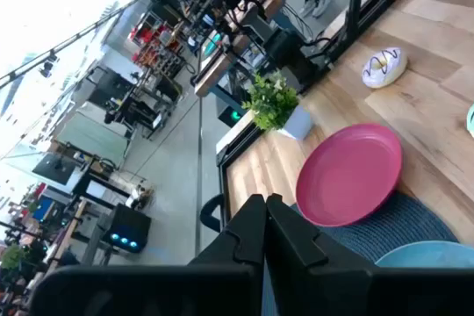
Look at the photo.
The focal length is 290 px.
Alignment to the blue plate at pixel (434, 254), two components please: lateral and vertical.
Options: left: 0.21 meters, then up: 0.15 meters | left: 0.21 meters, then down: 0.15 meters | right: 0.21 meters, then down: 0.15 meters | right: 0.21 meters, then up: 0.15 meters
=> right: 0.21 meters, then down: 0.15 meters
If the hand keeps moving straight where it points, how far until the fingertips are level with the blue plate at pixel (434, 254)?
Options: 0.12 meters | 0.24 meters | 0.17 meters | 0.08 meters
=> 0.17 meters
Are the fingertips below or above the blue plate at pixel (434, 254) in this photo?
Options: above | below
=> above
